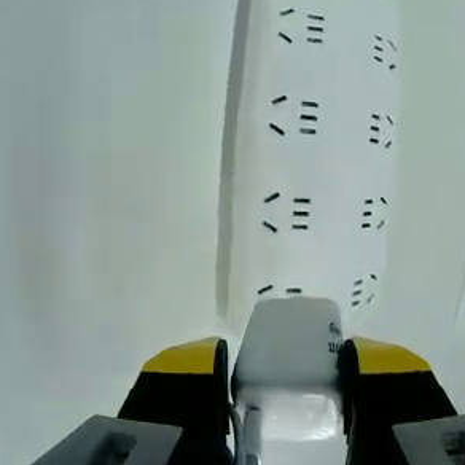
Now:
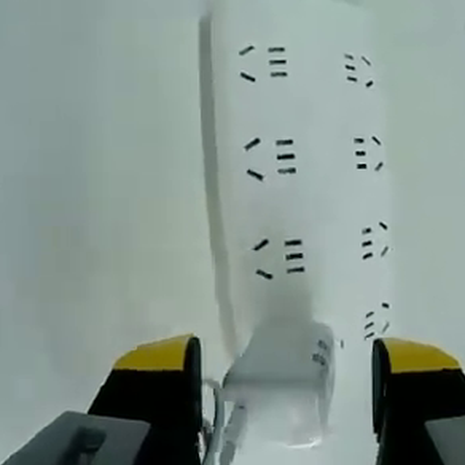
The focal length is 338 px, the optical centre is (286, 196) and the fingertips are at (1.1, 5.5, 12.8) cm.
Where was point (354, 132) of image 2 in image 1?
[372, 108]
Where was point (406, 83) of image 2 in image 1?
[424, 73]
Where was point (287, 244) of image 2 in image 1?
[296, 201]
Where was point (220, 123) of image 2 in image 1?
[250, 74]
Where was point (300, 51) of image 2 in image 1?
[336, 23]
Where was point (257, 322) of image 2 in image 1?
[255, 273]
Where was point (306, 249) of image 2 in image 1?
[312, 209]
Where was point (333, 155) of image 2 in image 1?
[350, 125]
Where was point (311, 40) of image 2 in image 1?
[347, 15]
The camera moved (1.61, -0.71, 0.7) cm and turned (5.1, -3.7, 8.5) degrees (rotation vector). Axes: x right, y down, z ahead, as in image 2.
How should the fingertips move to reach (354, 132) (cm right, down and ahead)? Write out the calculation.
Same point in image 1: (372, 108)
Lens distortion: small
Corrected for the turn = (372, 108) rotated by (-5.1, 3.7, -8.5) degrees = (382, 125)
Parallax in x = 382 - 354 = 28 px
Pixels from centre = 382 - 286 = 96 px
Depth = (focal length · move right - pixels from centre · move ahead) / parallax = (338 · 1.61 - 96 · 0.7) / 28 = (544.18 - 67.2) / 28 = 476.98 / 28 = 17.0 cm
Right of the camera = (x - centre x) · depth / focal length = (354 - 286) · 17.0 / 338 = 3.4 cm
Down from the camera = (y - centre y) · depth / focal length = (132 - 196) · 17.0 / 338 = -3.2 cm
Offset = (right, down, depth) - fingertips = (3.4, -3.2, 17.0) - (1.1, 5.5, 12.8) = (2.3, -8.7, 4.2) cm
Between the fingers? no
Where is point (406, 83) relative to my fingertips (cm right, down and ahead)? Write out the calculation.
Same point in image 1: (424, 73)
Lens distortion: too large to triangulate
Depth ≈ 21.4 cm
Right of the camera ≈ 8.3 cm
Down from the camera ≈ -7.8 cm
Offset = (right, down, depth) - fingertips = (8.3, -7.8, 21.4) - (1.1, 5.5, 12.8) = (7.2, -13.3, 8.6) cm
Between the fingers? no
